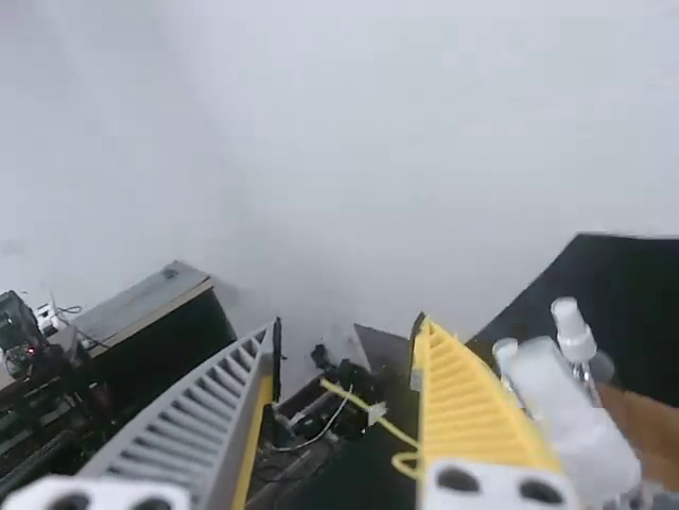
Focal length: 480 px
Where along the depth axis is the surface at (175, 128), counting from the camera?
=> 1.373 m.
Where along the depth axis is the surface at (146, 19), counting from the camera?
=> 1.258 m.
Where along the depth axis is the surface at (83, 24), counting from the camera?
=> 1.229 m.
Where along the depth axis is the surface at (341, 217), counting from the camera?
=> 1.082 m.
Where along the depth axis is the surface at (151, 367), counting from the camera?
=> 1.446 m.
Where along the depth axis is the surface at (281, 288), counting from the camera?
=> 1.523 m.
